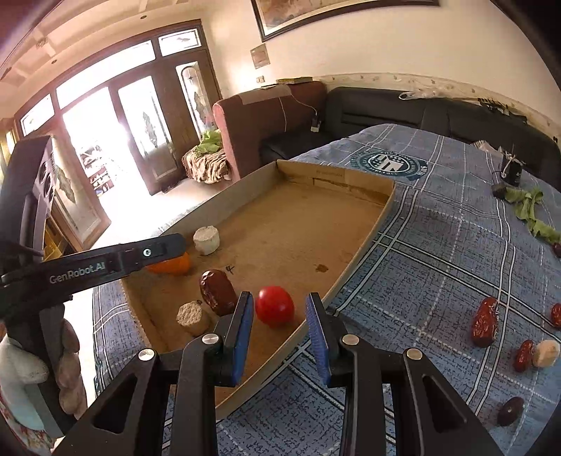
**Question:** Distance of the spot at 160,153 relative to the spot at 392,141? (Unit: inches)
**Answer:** ~126.9 inches

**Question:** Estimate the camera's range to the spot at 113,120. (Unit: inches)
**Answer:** ~81.9 inches

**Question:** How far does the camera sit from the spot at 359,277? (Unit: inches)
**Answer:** ~7.4 inches

